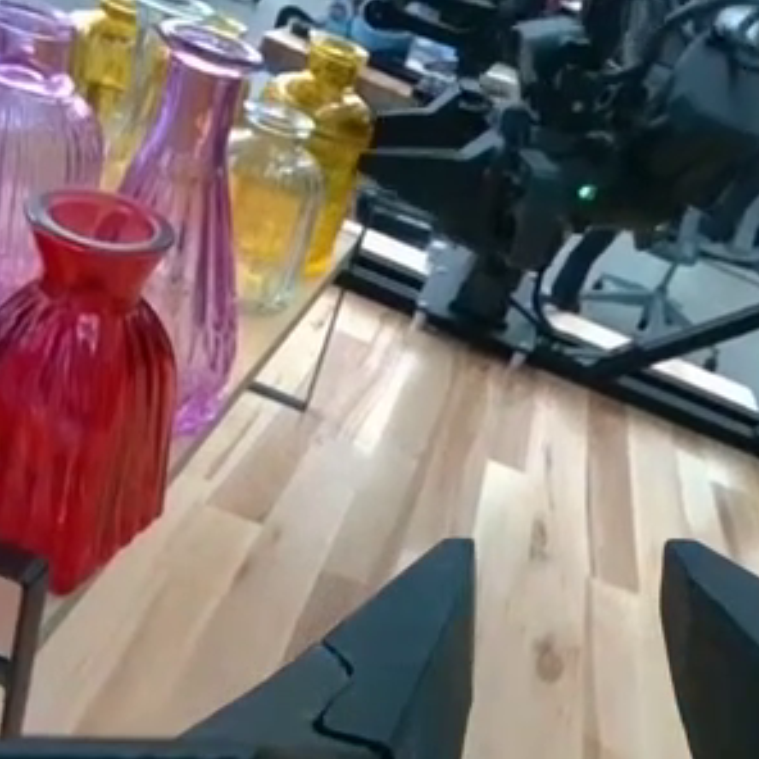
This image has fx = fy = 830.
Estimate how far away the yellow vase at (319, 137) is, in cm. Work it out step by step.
True span: about 13.2 cm
Edges: (310, 34), (330, 264)
Span in the image = sqrt((330 - 310)^2 + (264 - 34)^2) = 231 px
Distance = focal length * true span / span in the image = 830 * 13.2 / 231 = 47.4 cm
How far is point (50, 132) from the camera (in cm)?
29.6
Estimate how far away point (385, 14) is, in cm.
168.5
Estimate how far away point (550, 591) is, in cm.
57.8
